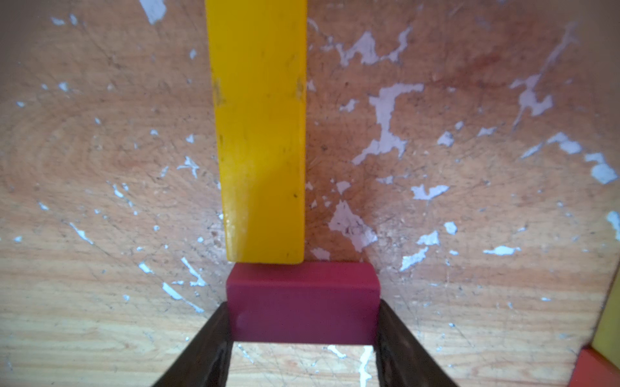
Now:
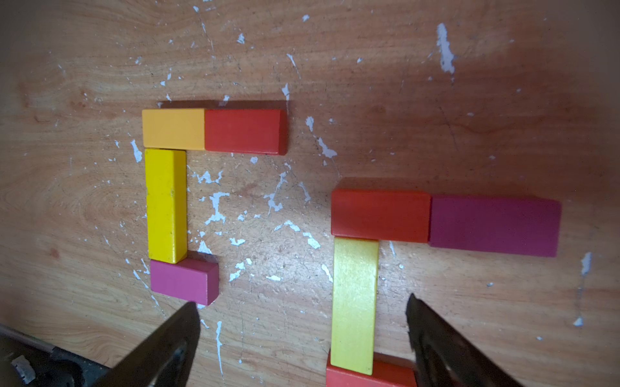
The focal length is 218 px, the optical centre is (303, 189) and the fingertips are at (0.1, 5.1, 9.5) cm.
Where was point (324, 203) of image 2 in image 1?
out of view
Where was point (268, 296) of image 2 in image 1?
[480, 285]
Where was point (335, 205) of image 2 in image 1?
out of view
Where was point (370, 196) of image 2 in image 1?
out of view
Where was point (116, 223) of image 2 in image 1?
[103, 189]
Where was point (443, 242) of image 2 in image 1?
out of view
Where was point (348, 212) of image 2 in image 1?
out of view
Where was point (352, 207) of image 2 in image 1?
out of view
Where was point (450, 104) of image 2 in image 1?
out of view
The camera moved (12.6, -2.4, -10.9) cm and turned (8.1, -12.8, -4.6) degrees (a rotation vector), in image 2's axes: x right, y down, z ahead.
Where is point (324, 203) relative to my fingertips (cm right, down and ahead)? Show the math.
In image 1: out of view, so can't triangulate
Estimated depth ≈ 16.0 cm
Right of the camera = (x - centre x) · depth / focal length = (324 - 303) · 16.0 / 218 = 1.5 cm
Down from the camera = (y - centre y) · depth / focal length = (203 - 189) · 16.0 / 218 = 1.0 cm
From the fingertips = (right, down, depth) - fingertips = (1.5, 1.0, 16.0) - (0.1, 5.1, 9.5) = (1.4, -4.1, 6.5) cm
If I closed now, would that point be between the fingertips? no
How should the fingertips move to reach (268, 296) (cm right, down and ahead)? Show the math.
In image 1: (480, 285)
Lens distortion: small
With the camera's turn undone = (480, 285) rotated by (-8.1, 12.8, 4.6) degrees = (593, 380)
Parallax in x = 593 - 268 = 325 px
Pixels from centre = 593 - 303 = 290 px
Depth = (focal length · move right - pixels from centre · move ahead) / parallax = (218 · 12.6 - 290 · (-10.9)) / 325 = (2746.8 - (-3161)) / 325 = 5907.8 / 325 = 18.2 cm
Right of the camera ≈ -3.0 cm
Down from the camera ≈ 8.4 cm
From the fingertips = (right, down, depth) - fingertips = (-3.0, 8.4, 18.2) - (0.1, 5.1, 9.5) = (-3.1, 3.3, 8.7) cm
If I closed now, would that point be between the fingertips? no
